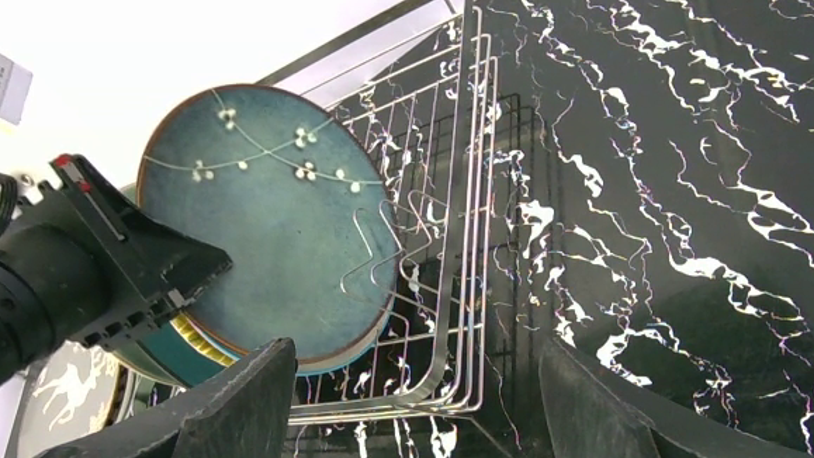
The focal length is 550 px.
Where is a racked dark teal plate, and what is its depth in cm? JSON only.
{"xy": [249, 169], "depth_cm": 40.1}
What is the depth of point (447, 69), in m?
0.64
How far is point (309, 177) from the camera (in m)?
0.44
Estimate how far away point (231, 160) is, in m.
0.39
